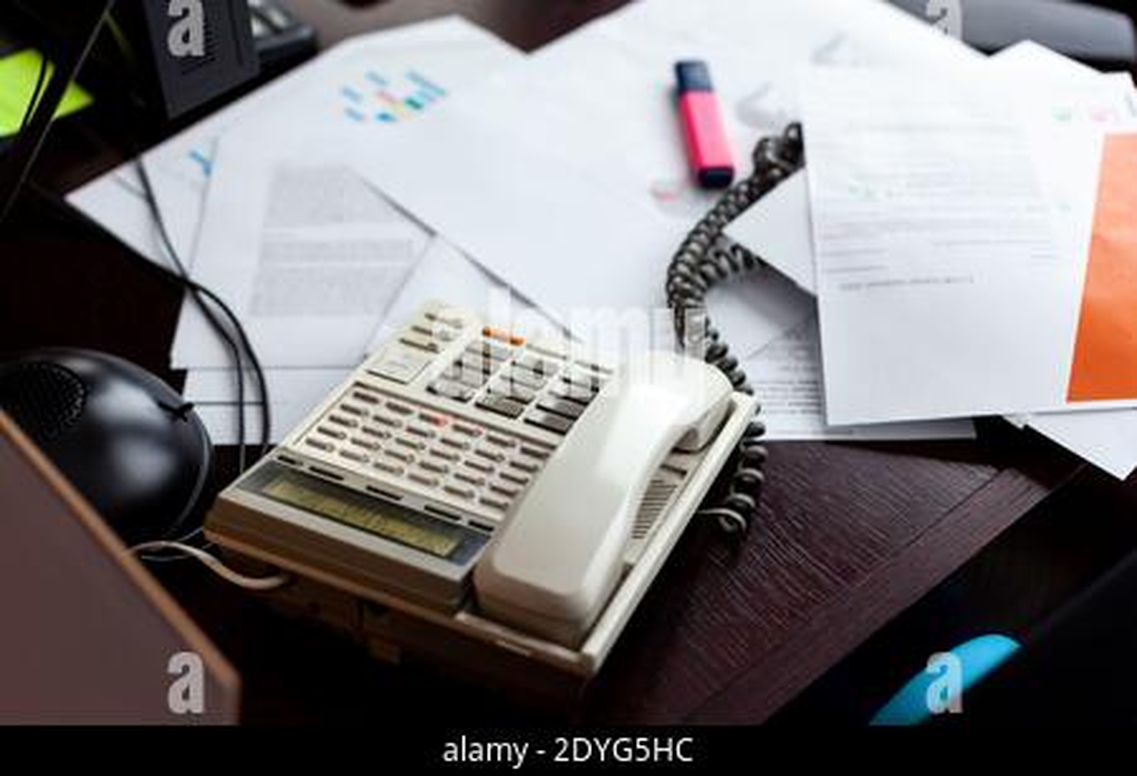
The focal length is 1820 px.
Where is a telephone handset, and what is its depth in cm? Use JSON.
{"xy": [597, 496], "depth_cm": 90.1}
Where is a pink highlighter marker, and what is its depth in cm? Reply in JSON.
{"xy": [703, 127], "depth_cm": 124.2}
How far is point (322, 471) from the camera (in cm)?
93.8
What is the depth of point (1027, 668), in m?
0.79
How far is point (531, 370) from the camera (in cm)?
99.2
